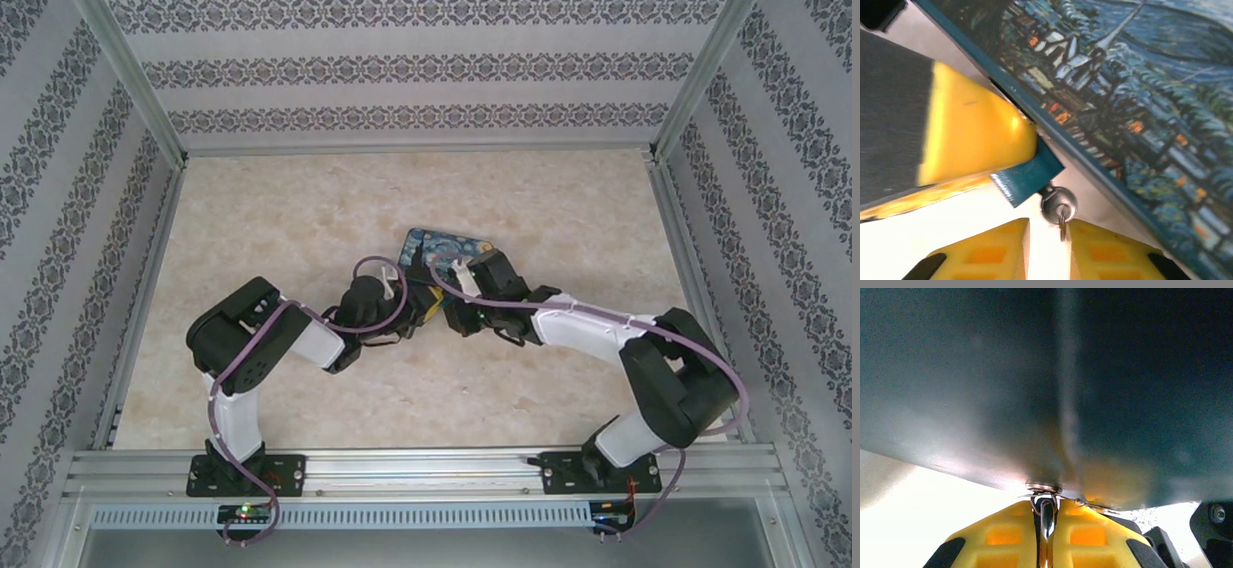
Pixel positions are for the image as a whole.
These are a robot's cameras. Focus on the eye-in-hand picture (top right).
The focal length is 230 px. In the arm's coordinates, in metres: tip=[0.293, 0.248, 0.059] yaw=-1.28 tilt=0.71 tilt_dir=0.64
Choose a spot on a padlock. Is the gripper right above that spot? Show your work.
Padlock: at (1028, 176)
Spot straight below the gripper: (1048, 229)
Offset right in the image ≈ -0.003 m
Offset up in the image ≈ 0.021 m
Image right, in the arm's axes = (cos(yaw), sin(yaw)) = (cos(-1.28), sin(-1.28)) = (0.287, -0.958)
Image up, in the arm's axes = (-sin(yaw), cos(yaw)) = (0.958, 0.287)
Move = offset right * image right + offset up * image up = -0.003 * (0.287, -0.958) + 0.021 * (0.958, 0.287) = (0.019, 0.009) m
Goal = tip + move = (0.293, 0.248) + (0.019, 0.009) = (0.312, 0.257) m
Distance to move = sqrt(0.019^2 + 0.009^2) = 0.021 m
Lined up (within 0.02 m)? 0.021 >= 0.02, so no
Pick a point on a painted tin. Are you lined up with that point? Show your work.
Painted tin: at (1140, 105)
Spot straight below the gripper: (1048, 229)
Offset right in the image ≈ 0.036 m
Offset up in the image ≈ 0.038 m
Image right, in the arm's axes = (cos(yaw), sin(yaw)) = (cos(-1.28), sin(-1.28)) = (0.287, -0.958)
Image up, in the arm's axes = (-sin(yaw), cos(yaw)) = (0.958, 0.287)
Move = offset right * image right + offset up * image up = 0.036 * (0.287, -0.958) + 0.038 * (0.958, 0.287) = (0.047, -0.024) m
Goal = tip + move = (0.293, 0.248) + (0.047, -0.024) = (0.340, 0.224) m
Distance to move = sqrt(0.047^2 + (-0.024)^2) = 0.053 m
Lined up (within 0.02 m)? 0.053 >= 0.02, so no
